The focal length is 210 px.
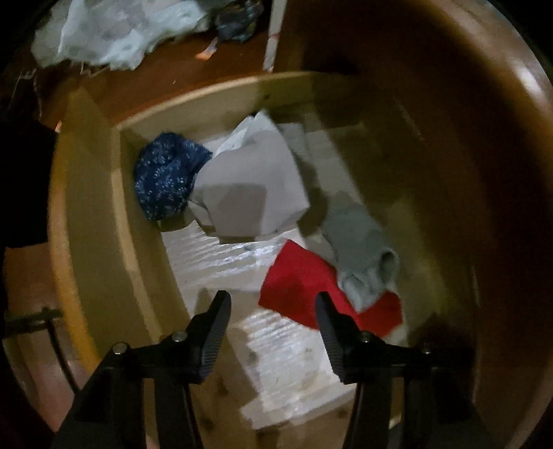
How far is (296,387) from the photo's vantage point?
0.593ft

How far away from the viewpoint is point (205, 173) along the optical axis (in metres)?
0.148

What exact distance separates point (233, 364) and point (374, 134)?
306 mm

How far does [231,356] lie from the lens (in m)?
0.181

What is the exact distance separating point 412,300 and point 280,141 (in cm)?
22.8

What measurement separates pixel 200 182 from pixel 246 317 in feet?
0.415

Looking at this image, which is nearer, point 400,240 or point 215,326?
point 215,326

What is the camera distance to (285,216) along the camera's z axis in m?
0.163

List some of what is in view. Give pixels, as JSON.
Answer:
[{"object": "red underwear", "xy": [297, 280]}]

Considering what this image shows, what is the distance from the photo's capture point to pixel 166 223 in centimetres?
19.5

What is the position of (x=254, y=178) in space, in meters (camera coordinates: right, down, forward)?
(-0.013, -0.043, 0.149)

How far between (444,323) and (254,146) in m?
0.307

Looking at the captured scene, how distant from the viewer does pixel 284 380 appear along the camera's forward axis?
181mm

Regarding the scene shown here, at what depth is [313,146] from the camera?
0.222 meters

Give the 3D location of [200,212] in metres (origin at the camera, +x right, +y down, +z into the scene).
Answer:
(-0.056, -0.020, 0.156)

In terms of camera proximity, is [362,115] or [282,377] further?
[362,115]

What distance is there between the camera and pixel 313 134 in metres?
0.225

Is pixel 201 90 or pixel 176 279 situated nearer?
pixel 201 90
